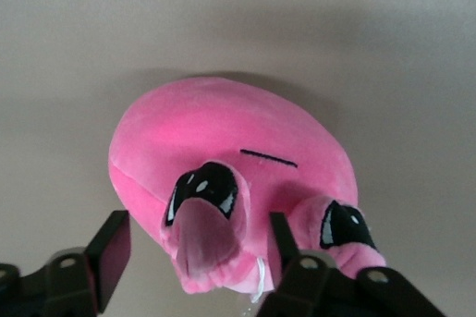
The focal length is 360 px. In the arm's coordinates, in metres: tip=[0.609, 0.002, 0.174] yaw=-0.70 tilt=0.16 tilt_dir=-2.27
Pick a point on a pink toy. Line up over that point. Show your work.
Pink toy: pixel (212, 152)
Going straight down, the gripper lands at: (197, 241)
Offset right in the picture ≈ 0.006 m
Offset up in the picture ≈ 0.026 m
Picture right, in the arm's axes = (cos(yaw), sin(yaw)) = (cos(-0.70), sin(-0.70)) = (0.765, -0.644)
Picture up, in the arm's axes = (-sin(yaw), cos(yaw)) = (0.644, 0.765)
Move = offset right × picture right + offset up × picture up = 0.006 × (0.765, -0.644) + 0.026 × (0.644, 0.765) = (0.021, 0.016) m
New position = tip + move = (0.609, 0.002) + (0.021, 0.016) = (0.630, 0.018) m
Length of the move = √(0.021² + 0.016²) = 0.026 m
Lined up to begin with (within 0.02 m)? 0.026 ≥ 0.02, so no
